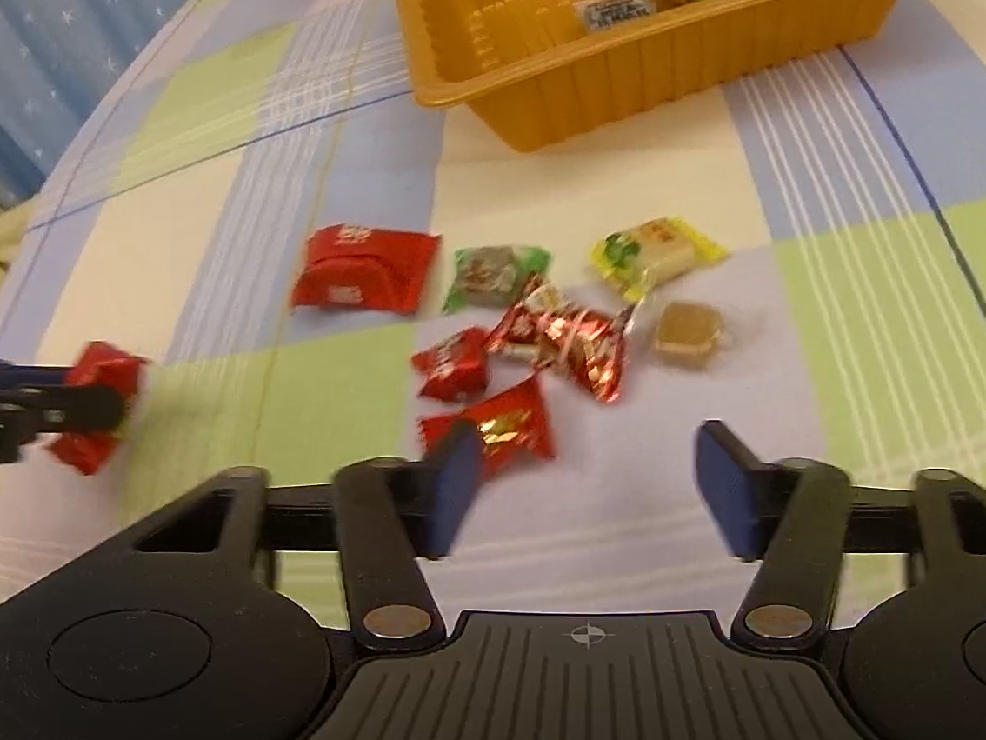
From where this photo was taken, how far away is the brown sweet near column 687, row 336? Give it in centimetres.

22.0 centimetres.

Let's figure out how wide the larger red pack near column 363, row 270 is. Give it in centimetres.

3.5 centimetres.

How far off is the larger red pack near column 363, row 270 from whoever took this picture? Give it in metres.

0.261 metres.

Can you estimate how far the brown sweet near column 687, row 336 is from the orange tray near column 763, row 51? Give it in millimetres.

163 millimetres.

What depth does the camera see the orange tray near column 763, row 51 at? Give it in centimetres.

30.0 centimetres.

